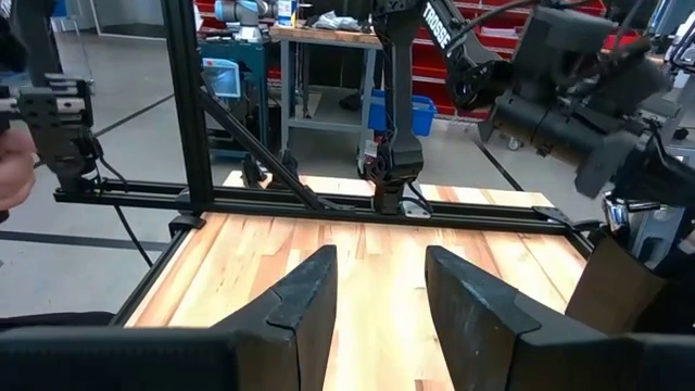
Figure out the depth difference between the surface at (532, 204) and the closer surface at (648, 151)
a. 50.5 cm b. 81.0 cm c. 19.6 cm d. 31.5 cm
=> a
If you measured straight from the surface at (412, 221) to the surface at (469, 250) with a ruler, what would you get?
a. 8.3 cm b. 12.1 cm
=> b
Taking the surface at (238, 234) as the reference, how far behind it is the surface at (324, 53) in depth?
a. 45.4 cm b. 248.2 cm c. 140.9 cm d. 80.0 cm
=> b
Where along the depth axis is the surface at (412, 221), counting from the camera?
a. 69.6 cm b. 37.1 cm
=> a
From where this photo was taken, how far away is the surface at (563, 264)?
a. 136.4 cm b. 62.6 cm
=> b
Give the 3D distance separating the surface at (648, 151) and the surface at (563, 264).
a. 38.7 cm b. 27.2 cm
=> a
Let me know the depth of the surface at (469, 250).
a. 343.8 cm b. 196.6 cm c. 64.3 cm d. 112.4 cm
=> c
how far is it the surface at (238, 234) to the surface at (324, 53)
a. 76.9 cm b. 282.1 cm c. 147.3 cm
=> b
